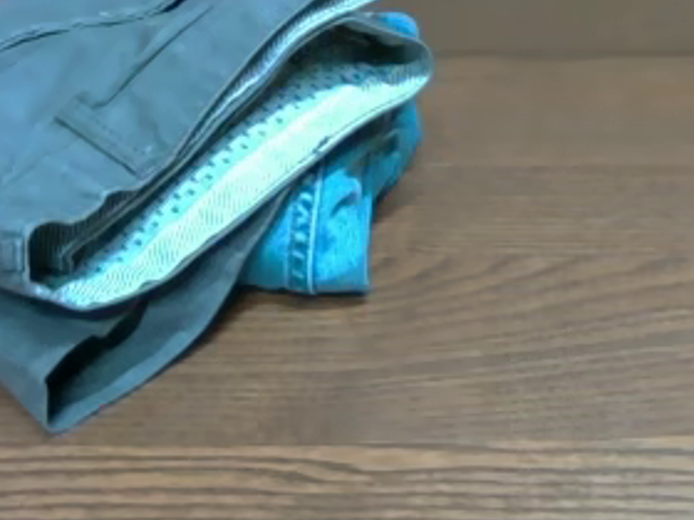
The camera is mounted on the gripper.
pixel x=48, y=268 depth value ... 0.327 m.
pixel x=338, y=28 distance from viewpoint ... 0.385 m.
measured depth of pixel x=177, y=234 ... 0.352 m.
